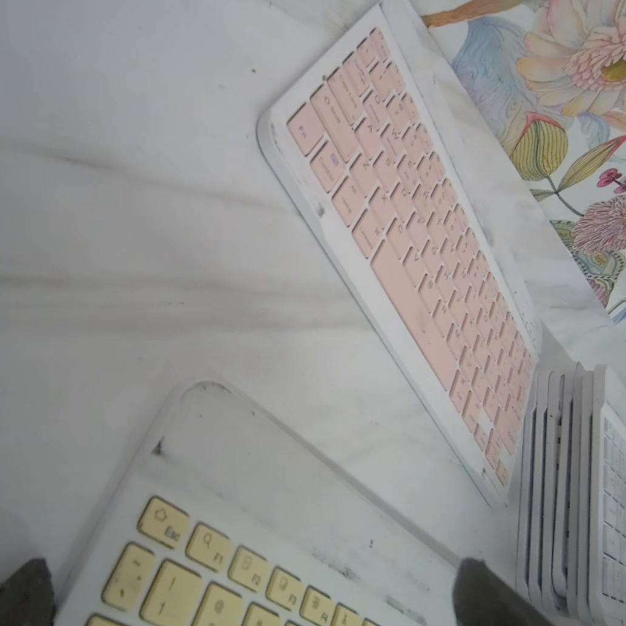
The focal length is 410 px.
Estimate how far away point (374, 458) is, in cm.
17.9
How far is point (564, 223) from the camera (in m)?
0.428
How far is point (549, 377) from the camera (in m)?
0.290
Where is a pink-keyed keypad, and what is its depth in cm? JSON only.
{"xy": [365, 140], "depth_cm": 19.3}
